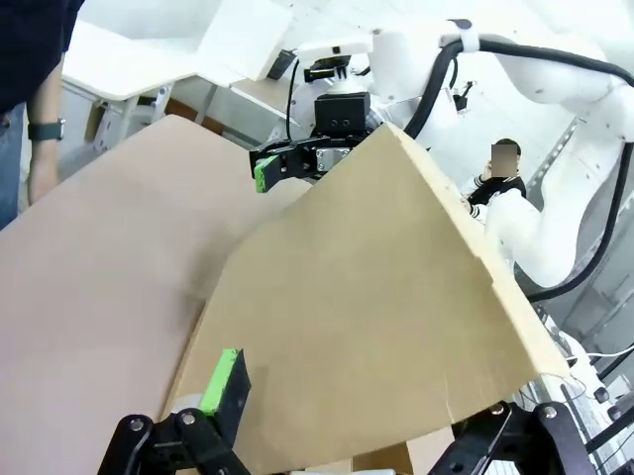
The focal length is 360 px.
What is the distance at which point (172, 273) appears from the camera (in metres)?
0.379

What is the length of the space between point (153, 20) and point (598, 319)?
429.3cm

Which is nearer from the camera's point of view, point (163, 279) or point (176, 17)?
point (163, 279)

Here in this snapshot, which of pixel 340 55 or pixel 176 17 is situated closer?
pixel 340 55

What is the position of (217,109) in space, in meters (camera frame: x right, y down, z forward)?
(-0.834, -1.115, 2.776)

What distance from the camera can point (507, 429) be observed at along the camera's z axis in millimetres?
83

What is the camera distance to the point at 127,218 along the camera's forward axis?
40.4cm

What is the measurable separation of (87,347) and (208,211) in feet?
0.950

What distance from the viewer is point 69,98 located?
1351 mm

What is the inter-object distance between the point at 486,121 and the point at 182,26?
2712 millimetres

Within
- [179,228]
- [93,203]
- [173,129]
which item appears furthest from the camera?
[173,129]

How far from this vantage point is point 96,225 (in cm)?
36.4

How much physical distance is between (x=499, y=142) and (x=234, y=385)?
8.289 ft

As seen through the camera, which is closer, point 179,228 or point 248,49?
point 179,228

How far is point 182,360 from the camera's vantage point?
11.98 inches

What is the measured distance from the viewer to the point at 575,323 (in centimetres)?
294.9

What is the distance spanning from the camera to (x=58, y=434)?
0.186 m

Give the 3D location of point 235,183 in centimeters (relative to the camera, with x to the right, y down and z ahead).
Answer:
(-14.5, -10.5, 61.6)

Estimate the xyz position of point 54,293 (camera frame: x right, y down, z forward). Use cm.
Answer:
(-24.6, 4.7, 27.1)

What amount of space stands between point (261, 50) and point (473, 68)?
2046 millimetres

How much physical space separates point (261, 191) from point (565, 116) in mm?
3852

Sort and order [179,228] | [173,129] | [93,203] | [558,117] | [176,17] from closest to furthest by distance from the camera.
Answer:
[93,203] → [179,228] → [173,129] → [176,17] → [558,117]

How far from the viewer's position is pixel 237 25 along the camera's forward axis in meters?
1.538
